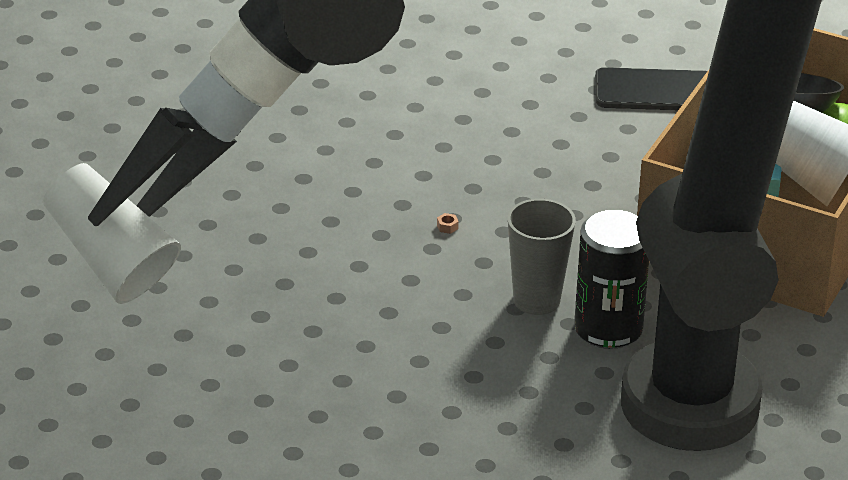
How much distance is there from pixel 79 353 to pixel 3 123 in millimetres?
392

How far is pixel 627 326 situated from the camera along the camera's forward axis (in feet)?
8.52

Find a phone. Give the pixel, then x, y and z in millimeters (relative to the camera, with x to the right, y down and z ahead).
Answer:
[645, 87], at (238, -164, 2952)

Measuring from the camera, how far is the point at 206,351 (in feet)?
8.53

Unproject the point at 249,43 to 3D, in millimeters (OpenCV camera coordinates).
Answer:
(-139, -157, 2194)

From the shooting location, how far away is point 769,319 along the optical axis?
8.711ft

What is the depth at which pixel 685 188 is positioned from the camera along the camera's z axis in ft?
7.82

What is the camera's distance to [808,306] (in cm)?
266.1

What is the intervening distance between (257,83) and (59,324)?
1.709 feet

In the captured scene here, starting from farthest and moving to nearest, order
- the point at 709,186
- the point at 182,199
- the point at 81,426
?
1. the point at 182,199
2. the point at 81,426
3. the point at 709,186

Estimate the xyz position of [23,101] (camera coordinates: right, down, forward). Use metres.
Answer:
(-0.426, -0.147, 2.921)

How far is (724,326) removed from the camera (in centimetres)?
242.5

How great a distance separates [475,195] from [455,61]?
246mm

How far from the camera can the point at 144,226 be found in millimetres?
2238

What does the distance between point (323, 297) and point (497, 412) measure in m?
0.23

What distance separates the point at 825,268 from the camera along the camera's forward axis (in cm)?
262.6

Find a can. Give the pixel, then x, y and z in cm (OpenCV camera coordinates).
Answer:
(610, 281), at (17.4, 3.9, 256.0)

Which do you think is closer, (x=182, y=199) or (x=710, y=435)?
(x=710, y=435)

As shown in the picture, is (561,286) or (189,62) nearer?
(561,286)
